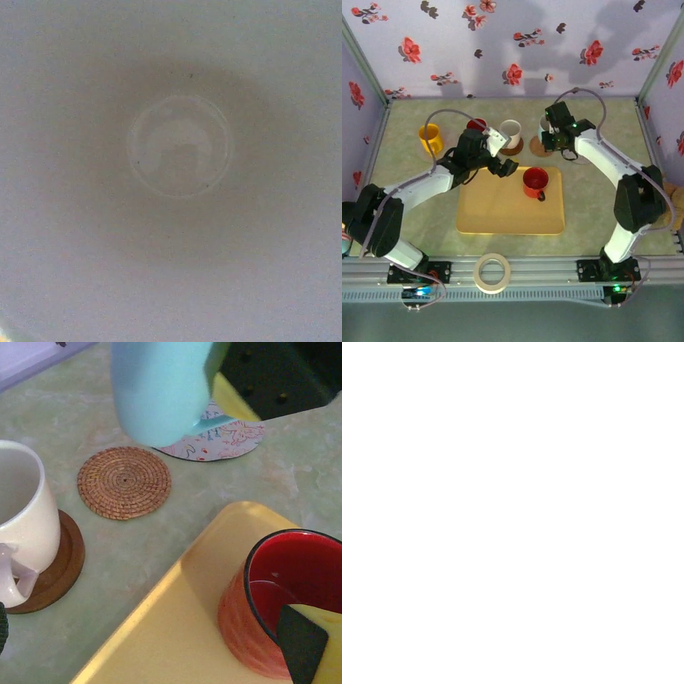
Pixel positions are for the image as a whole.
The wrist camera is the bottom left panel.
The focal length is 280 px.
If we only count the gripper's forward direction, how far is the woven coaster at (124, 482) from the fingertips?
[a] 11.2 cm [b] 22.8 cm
b
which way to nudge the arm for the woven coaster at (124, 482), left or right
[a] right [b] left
b
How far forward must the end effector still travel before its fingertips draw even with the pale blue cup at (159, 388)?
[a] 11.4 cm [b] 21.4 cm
a
